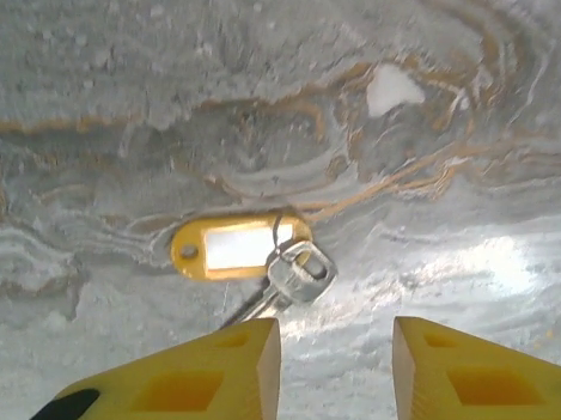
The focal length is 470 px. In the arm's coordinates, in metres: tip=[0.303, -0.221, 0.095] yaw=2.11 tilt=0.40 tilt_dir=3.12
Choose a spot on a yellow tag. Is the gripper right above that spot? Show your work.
Yellow tag: pixel (231, 245)
Going straight down, the gripper lands at: (287, 243)
Gap right in the image ≈ -0.019 m
Gap up in the image ≈ 0.001 m
Image right, in the arm's axes = (cos(yaw), sin(yaw)) = (cos(2.11), sin(2.11)) = (-0.513, 0.858)
Image up, in the arm's axes = (-sin(yaw), cos(yaw)) = (-0.858, -0.513)
Move = gap right × image right + gap up × image up = -0.019 × (-0.513, 0.858) + 0.001 × (-0.858, -0.513) = (0.009, -0.017) m
Goal = tip + move = (0.303, -0.221) + (0.009, -0.017) = (0.312, -0.238) m
Distance to move = √(0.009² + (-0.017)²) = 0.019 m
Lined up (within 0.02 m)? 0.019 < 0.02, so yes
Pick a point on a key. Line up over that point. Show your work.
Key: pixel (294, 284)
Going straight down, the gripper lands at: (287, 243)
Gap right in the image ≈ 0.002 m
Gap up in the image ≈ -0.015 m
Image right, in the arm's axes = (cos(yaw), sin(yaw)) = (cos(2.11), sin(2.11)) = (-0.513, 0.858)
Image up, in the arm's axes = (-sin(yaw), cos(yaw)) = (-0.858, -0.513)
Move = gap right × image right + gap up × image up = 0.002 × (-0.513, 0.858) + (-0.015) × (-0.858, -0.513) = (0.012, 0.009) m
Goal = tip + move = (0.303, -0.221) + (0.012, 0.009) = (0.315, -0.212) m
Distance to move = √(0.012² + 0.009²) = 0.015 m
Lined up before moving (within 0.02 m)? 0.015 < 0.02, so yes
